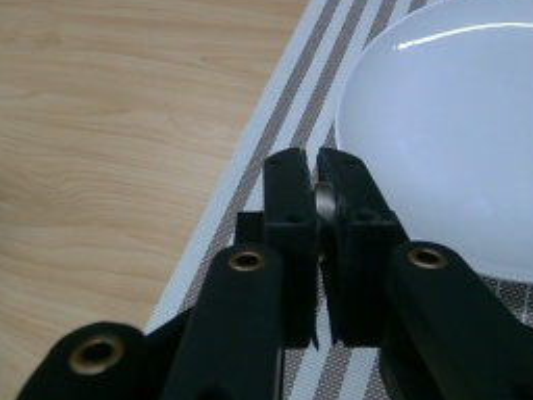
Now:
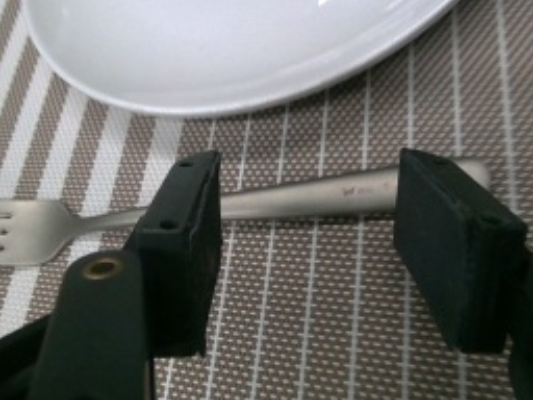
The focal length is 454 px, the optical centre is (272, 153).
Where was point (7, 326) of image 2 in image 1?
[307, 369]
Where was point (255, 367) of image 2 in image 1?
out of view
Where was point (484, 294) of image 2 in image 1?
on the gripper
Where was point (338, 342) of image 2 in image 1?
out of view
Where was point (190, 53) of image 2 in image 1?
[458, 217]
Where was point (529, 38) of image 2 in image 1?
out of view
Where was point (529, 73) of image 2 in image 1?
out of view
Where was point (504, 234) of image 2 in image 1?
on the gripper
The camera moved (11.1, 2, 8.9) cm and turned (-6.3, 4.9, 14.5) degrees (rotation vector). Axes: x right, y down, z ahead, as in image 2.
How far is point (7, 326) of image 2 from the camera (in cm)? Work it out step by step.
Same point in image 1: (307, 369)
Lens distortion: small
Without the rotation = (307, 369) rotated by (6.3, -4.9, -14.5) degrees = (312, 300)
Shift in x = 312 - 7 = 305 px
Pixels from centre = 312 - 272 = 40 px
Depth = (focal length * move right - pixels from centre * move ahead) / shift = (454 * 11.1 - 40 * 8.9) / 305 = (5039.4 - 356) / 305 = 4683.4 / 305 = 15.4 cm
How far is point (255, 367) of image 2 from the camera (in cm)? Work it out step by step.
Same point in image 1: out of view, so can't triangulate
Estimated depth ≈ 12.1 cm
